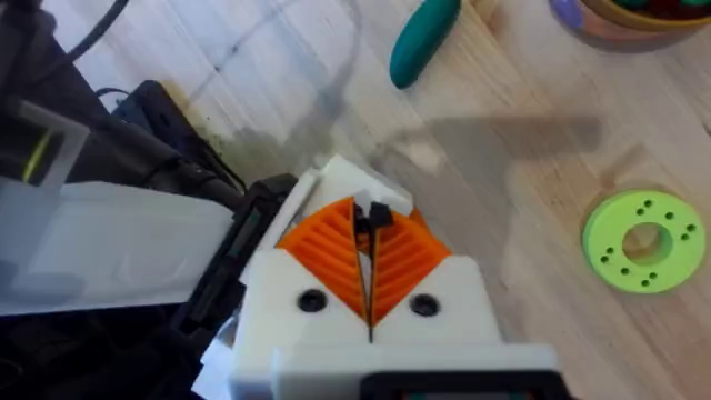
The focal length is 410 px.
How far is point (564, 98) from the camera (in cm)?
35.2
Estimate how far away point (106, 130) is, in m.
0.231
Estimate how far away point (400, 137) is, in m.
0.385
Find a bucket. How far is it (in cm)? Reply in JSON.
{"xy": [633, 17], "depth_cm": 24.9}
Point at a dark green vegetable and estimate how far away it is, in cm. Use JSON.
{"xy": [422, 39], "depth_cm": 33.8}
